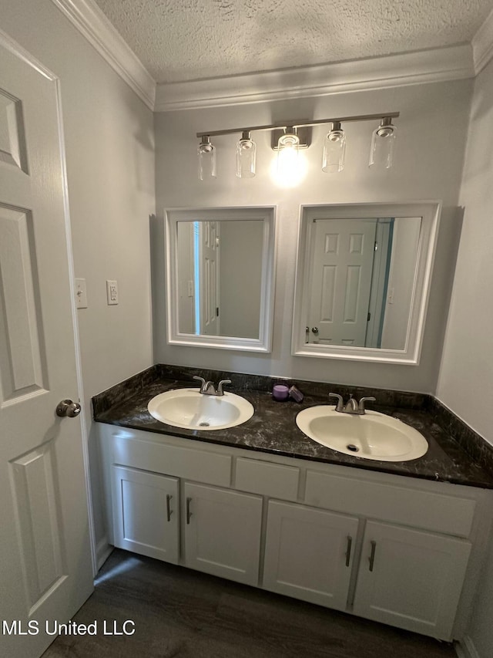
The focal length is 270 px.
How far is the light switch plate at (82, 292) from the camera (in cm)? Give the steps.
Opposite edges: (79, 278), (82, 309)
Real span ≈ 12.6 cm
Apparent span = √((82 − 79)² + (309 − 278)²) = 31 px
Distance from the camera = focal length × real span / apparent span = 270 × 12.6 / 31 = 109.7 cm
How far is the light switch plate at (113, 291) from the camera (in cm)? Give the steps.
Opposite edges: (111, 280), (113, 305)
Real span ≈ 11.8 cm
Apparent span = √((113 − 111)² + (305 − 280)²) = 25 px
Distance from the camera = focal length × real span / apparent span = 270 × 11.8 / 25 = 127.4 cm
